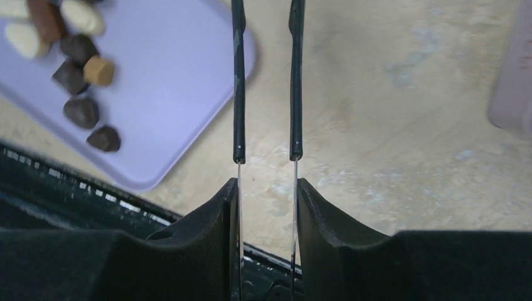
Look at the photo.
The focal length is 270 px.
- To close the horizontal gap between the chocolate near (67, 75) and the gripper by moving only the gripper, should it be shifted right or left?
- left
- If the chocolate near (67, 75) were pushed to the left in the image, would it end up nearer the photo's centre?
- no
